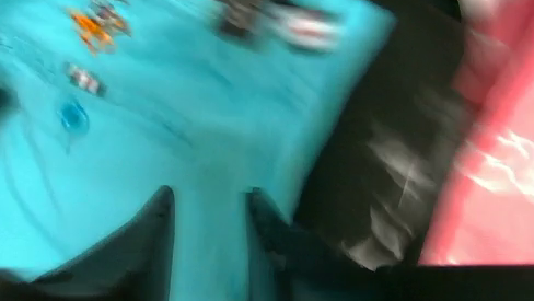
the pink printed garment near column 498, row 213 lateral offset from the jaws - 19.0 cm to the right
the pink printed garment near column 498, row 213 ahead of fingertips along the tool axis - 6.3 cm
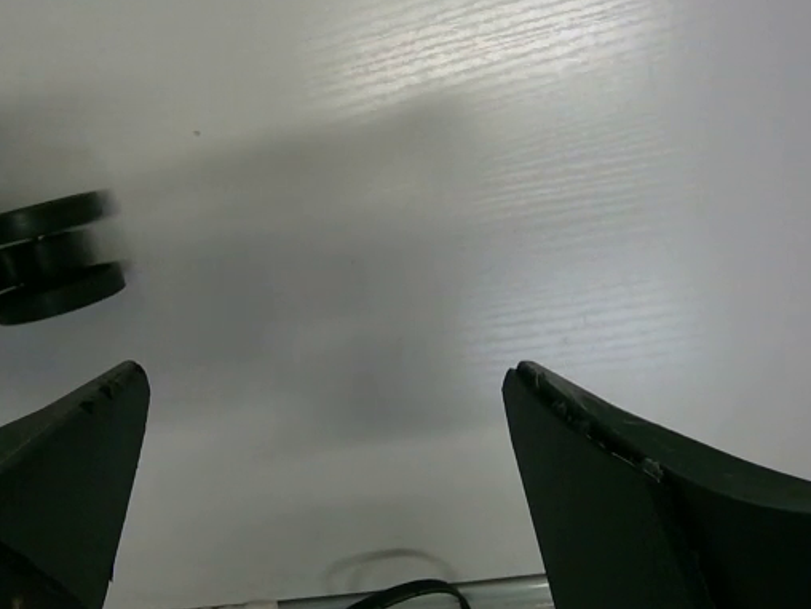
the big black wheel near column 75, row 290 lateral offset from the jaws - 10.1 cm to the left
the big black wheel near column 75, row 290 ahead of fingertips along the tool axis - 8.3 cm
